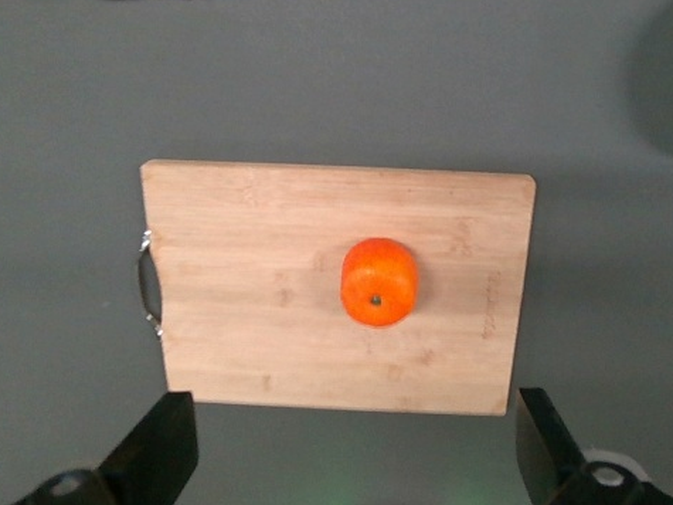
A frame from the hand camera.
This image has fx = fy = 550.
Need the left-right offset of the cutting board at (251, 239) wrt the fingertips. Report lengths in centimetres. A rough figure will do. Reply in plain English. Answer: The arm's lateral step to align the jaws with the cutting board is 11 centimetres left.
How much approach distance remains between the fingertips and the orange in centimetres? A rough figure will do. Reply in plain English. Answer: Along the gripper's pointing direction, the orange lies ahead of the fingertips by 26 centimetres.
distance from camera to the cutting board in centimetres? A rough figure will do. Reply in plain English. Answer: Looking through the camera, the cutting board is about 48 centimetres away.
